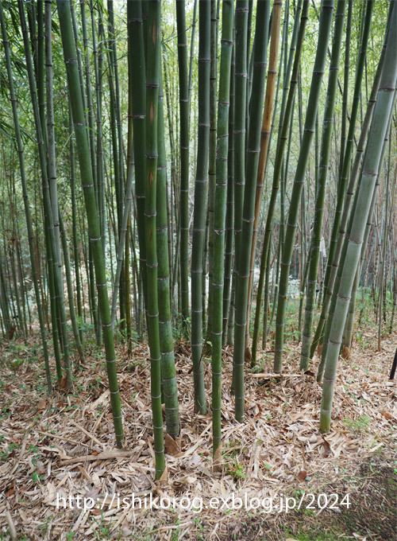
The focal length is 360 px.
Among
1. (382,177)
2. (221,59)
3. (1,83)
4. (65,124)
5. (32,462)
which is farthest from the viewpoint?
(382,177)

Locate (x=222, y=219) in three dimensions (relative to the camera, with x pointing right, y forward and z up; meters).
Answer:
(0.09, 1.38, 0.19)

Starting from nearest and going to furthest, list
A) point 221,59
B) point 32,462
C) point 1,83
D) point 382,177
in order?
point 221,59, point 32,462, point 1,83, point 382,177

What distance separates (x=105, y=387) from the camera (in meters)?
2.10

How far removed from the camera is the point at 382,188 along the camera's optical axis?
4922 mm

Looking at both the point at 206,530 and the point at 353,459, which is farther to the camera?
the point at 353,459

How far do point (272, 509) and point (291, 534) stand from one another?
0.35 ft

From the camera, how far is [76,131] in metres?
1.15

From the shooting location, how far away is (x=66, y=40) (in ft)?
3.49

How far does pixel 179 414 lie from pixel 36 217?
293 cm

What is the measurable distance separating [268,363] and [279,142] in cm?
132

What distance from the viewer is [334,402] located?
1.96m

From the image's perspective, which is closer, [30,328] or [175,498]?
[175,498]

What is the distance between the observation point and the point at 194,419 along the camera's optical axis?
1.74 meters

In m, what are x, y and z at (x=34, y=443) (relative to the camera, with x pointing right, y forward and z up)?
(-0.79, 1.73, -0.83)

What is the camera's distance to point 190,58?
2172 millimetres

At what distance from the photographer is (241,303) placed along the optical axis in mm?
1563

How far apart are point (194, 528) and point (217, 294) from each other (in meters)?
0.84

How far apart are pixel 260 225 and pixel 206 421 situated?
6176 mm

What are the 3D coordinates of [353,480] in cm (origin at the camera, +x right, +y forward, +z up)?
(65, 150, -87)

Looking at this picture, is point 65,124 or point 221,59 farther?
point 65,124

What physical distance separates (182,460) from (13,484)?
2.36 feet

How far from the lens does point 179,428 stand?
1.64 metres
